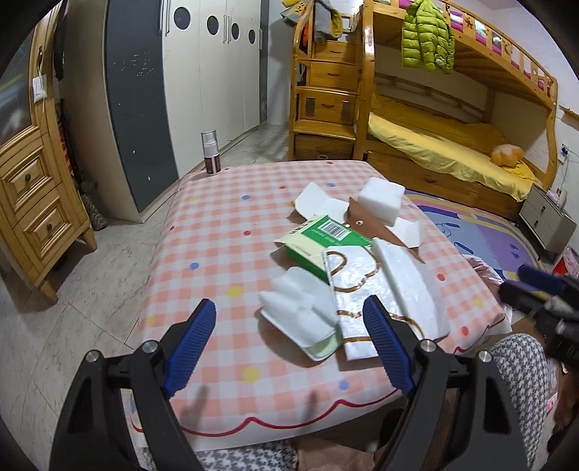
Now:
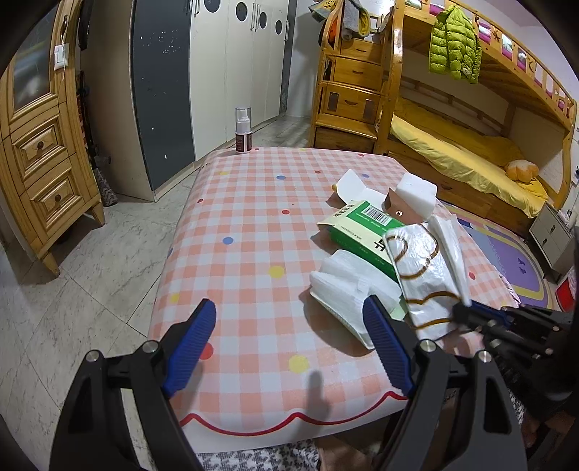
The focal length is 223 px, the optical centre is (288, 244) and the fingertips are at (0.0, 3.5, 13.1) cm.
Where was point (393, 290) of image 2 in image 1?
[331, 304]
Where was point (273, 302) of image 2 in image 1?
[231, 320]
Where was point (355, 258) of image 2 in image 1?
[304, 275]
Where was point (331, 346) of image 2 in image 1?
[282, 358]
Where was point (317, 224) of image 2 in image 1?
[274, 242]
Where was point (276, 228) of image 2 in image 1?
[237, 250]
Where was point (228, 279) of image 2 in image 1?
[193, 301]
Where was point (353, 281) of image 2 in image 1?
[297, 298]
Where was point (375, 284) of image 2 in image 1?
[318, 300]
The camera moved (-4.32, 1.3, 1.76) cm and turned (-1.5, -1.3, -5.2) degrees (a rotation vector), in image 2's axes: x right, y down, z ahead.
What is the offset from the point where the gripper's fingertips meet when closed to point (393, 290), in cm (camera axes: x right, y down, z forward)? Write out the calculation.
Match in image 1: (331, 304)
Lens distortion: too large to triangulate
Estimated depth ≈ 17.2 cm
Right of the camera ≈ 8.8 cm
Down from the camera ≈ 3.8 cm
From the fingertips = (right, down, depth) − fingertips = (8.8, 3.8, 17.2) − (0.0, 3.5, 13.1) = (8.8, 0.3, 4.1) cm
Between the fingers? no
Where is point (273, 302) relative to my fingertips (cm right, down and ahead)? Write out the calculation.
Match in image 1: (231, 320)
Lens distortion: too large to triangulate
Estimated depth ≈ 18.5 cm
Right of the camera = (x − centre x) × depth ÷ focal length = (273 − 288) × 18.5 ÷ 223 = -1.2 cm
Down from the camera = (y − centre y) × depth ÷ focal length = (302 − 244) × 18.5 ÷ 223 = 4.8 cm
From the fingertips = (right, down, depth) − fingertips = (-1.2, 4.8, 18.5) − (0.0, 3.5, 13.1) = (-1.2, 1.3, 5.4) cm
Between the fingers? no
